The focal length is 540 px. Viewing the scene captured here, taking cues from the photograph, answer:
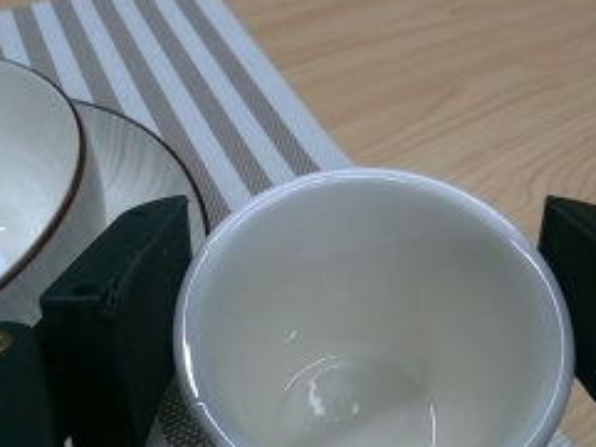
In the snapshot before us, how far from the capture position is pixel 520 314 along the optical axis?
0.094 m

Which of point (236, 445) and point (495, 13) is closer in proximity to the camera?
point (236, 445)

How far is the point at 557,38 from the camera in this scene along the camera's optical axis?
1.031 ft

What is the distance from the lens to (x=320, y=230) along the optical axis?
11.1 cm

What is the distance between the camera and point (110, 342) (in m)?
0.075

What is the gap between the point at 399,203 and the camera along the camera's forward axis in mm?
107

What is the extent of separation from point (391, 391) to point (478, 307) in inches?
1.32

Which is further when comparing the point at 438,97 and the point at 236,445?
the point at 438,97

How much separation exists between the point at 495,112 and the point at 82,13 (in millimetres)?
251

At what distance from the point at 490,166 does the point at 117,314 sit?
0.213 metres

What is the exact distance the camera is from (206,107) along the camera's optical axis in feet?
0.923

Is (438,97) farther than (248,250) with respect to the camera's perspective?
Yes

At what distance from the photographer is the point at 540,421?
0.249 feet

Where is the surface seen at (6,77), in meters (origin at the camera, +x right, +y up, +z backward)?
(-0.093, 0.046, -0.179)

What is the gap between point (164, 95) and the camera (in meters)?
0.288

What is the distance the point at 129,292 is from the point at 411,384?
74mm

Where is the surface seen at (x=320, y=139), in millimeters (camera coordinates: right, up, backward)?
(11, 40, -263)

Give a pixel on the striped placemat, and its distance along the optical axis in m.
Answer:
(216, 92), 0.289 m

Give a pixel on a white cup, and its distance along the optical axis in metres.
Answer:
(369, 364), 0.129 metres
